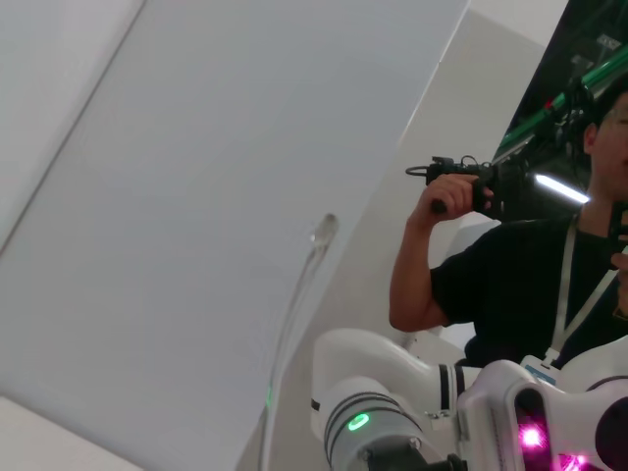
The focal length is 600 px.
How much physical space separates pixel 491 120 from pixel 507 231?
587mm

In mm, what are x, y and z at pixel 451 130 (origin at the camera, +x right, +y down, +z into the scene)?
(354, -266, 1471)

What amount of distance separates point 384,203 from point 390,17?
28.71 inches

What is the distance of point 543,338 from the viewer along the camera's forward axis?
34.50 inches

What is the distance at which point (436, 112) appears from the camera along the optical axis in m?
1.47

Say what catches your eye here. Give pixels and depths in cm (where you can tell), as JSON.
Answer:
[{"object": "person", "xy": [521, 264], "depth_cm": 93.1}, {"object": "clear temple", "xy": [298, 294]}]

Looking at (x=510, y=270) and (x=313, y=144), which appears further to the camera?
(x=510, y=270)

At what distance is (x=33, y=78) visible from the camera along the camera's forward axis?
0.59 meters

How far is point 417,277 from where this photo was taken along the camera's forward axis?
1.03 m

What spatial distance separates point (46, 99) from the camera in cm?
63.1

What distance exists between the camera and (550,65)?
302.9 cm

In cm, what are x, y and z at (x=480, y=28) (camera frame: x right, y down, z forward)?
(43.1, -52.2, 150.2)

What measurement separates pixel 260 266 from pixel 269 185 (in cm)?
9.6

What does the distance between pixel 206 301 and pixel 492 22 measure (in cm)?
116.9

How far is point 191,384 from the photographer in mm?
692

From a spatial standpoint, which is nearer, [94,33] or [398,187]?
[94,33]

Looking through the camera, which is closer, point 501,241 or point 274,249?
point 274,249

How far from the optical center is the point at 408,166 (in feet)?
4.78
